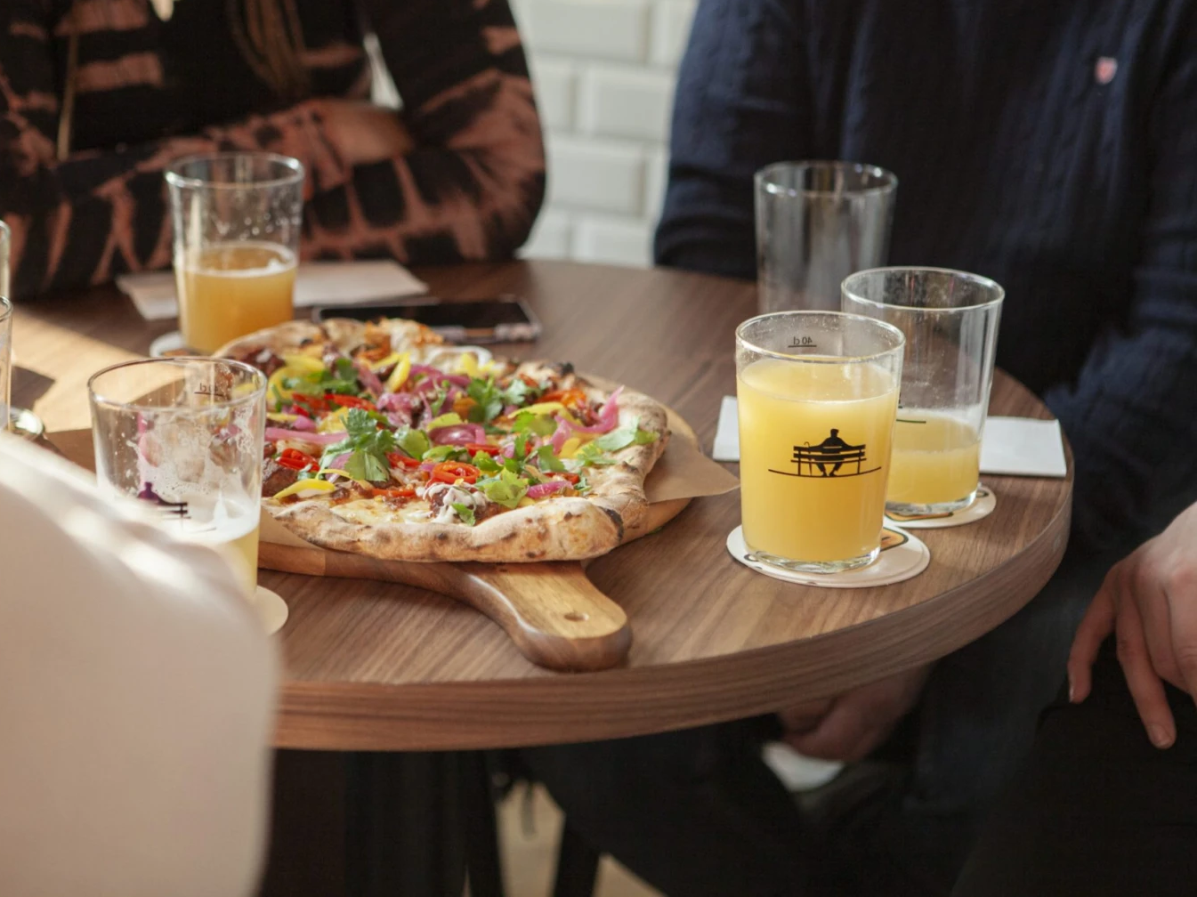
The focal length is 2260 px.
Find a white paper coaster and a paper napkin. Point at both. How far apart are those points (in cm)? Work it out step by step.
White paper coaster: pixel (858, 578), depth ≈ 102.8 cm
Paper napkin: pixel (992, 455), depth ≈ 116.8 cm
Difference in the image plane ≈ 10.8 cm
Depth difference = 116.8 - 102.8 = 14.0 cm
Distance = sqrt(difference in the image plane^2 + depth difference^2) = sqrt(10.8^2 + 14.0^2) = 17.7 cm
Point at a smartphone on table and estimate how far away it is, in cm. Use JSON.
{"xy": [453, 319], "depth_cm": 136.4}
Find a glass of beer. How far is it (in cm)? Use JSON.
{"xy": [816, 435], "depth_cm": 102.5}
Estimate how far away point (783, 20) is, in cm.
160.4
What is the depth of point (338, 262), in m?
1.52
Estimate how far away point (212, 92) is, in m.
1.66
